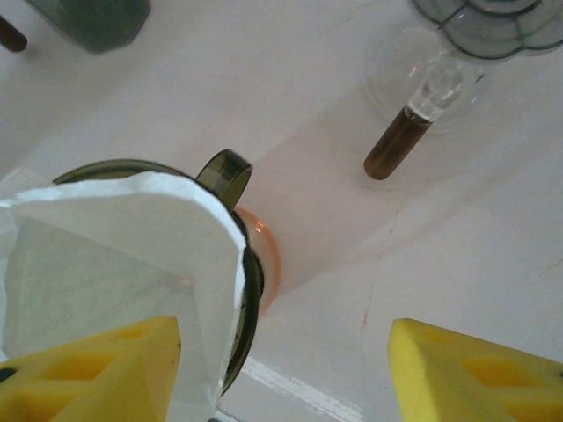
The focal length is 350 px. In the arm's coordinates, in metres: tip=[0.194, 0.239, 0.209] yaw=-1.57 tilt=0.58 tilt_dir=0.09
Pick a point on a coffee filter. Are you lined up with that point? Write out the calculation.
Coffee filter: at (106, 255)
Where the gripper would land: (297, 276)
Gap right in the picture ≈ -0.087 m
Gap up in the picture ≈ 0.020 m
Picture right, in the arm's axes = (cos(yaw), sin(yaw)) = (cos(-1.57), sin(-1.57)) = (0.001, -1.000)
Picture up, in the arm's axes = (-sin(yaw), cos(yaw)) = (1.000, 0.001)
Move = gap right · picture right + gap up · picture up = -0.087 · (0.001, -1.000) + 0.020 · (1.000, 0.001) = (0.020, 0.087) m
Goal = tip + move = (0.194, 0.239) + (0.020, 0.087) = (0.214, 0.326) m
Length of the move = √(0.020² + 0.087²) = 0.089 m
Lined up (within 0.02 m)? 0.089 ≥ 0.02, so no
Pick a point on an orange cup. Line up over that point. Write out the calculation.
Orange cup: at (270, 258)
Where the gripper would land: (297, 276)
Gap right in the picture ≈ -0.022 m
Gap up in the picture ≈ 0.015 m
Picture right, in the arm's axes = (cos(yaw), sin(yaw)) = (cos(-1.57), sin(-1.57)) = (0.001, -1.000)
Picture up, in the arm's axes = (-sin(yaw), cos(yaw)) = (1.000, 0.001)
Move = gap right · picture right + gap up · picture up = -0.022 · (0.001, -1.000) + 0.015 · (1.000, 0.001) = (0.015, 0.022) m
Goal = tip + move = (0.194, 0.239) + (0.015, 0.022) = (0.209, 0.261) m
Length of the move = √(0.015² + 0.022²) = 0.027 m
Lined up already (within 0.02 m)? 0.027 ≥ 0.02, so no
